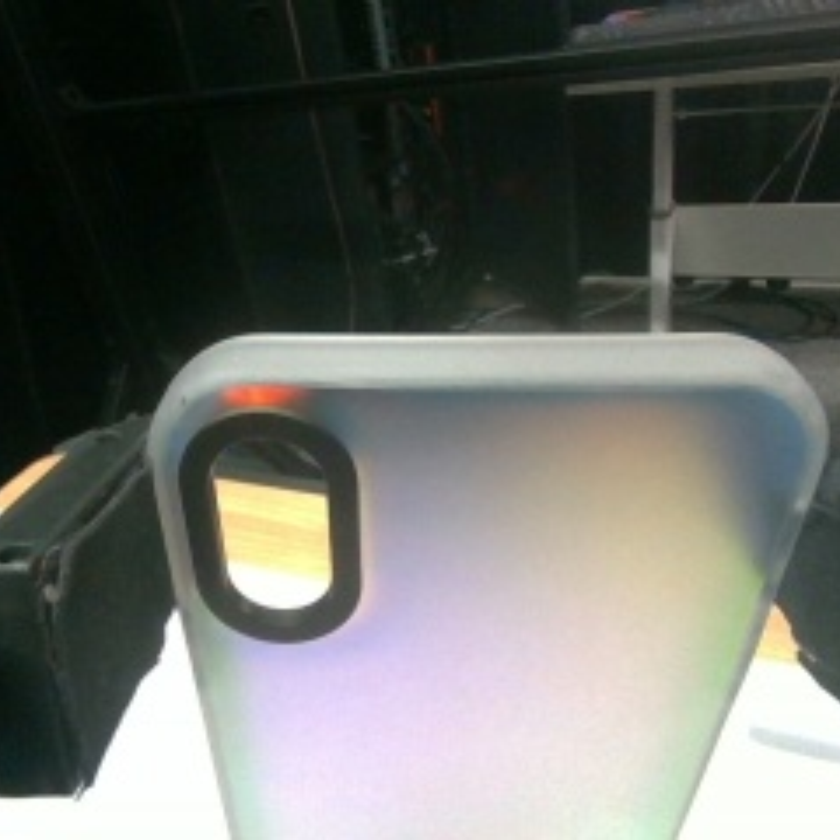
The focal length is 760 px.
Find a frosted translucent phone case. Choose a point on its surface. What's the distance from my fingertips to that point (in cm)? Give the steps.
Where the fingertips would meet: at (454, 462), depth ≈ 11.2 cm
Frosted translucent phone case: at (495, 701), depth ≈ 8.8 cm
Forward = object depth - fingertip depth = 8.8 - 11.2 = -2.4 cm
Right of the fingertips ≈ 0.3 cm
Down from the fingertips ≈ 2.6 cm
Distance = sqrt(forward^2 + right^2 + down^2) = sqrt((-2.4)^2 + 0.3^2 + 2.6^2) = 3.6 cm
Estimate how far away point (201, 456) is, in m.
0.073
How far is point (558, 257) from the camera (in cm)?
167.1
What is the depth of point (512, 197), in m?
1.817
